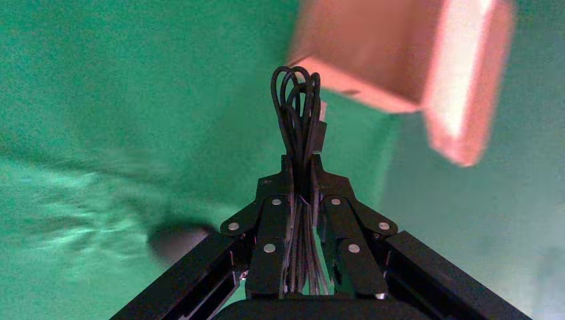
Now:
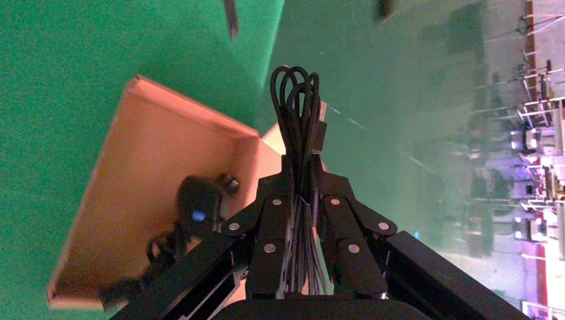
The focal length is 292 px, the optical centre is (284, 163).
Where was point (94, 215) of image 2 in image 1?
[318, 14]
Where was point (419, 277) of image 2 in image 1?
on the gripper
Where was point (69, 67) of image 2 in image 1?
out of view
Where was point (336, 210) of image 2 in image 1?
on the gripper
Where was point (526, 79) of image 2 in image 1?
out of view
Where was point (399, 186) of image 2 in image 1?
out of view
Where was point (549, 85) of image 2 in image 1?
out of view
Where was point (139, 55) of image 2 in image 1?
out of view
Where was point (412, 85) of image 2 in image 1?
out of view
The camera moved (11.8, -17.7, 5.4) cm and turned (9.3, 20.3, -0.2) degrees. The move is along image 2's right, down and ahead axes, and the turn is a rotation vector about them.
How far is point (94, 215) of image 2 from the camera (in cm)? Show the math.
In image 1: (318, 14)
Lens distortion: small
Corrected for the turn = (318, 14) rotated by (-9.3, -20.3, 0.2) degrees = (214, 67)
Disparity in y = 67 - 215 = -148 px
Pixels from centre = 67 - 163 = -96 px
Depth = (focal length × move down - pixels from centre × move ahead) / disparity = (292 × (-17.7) - (-96) × 5.4) / (-148) = (-5168.4 - (-518.4)) / (-148) = -4650 / (-148) = 31.4 cm
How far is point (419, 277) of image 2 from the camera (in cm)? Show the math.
In image 1: it moves with the camera, so can't triangulate
Depth ≈ 8.4 cm
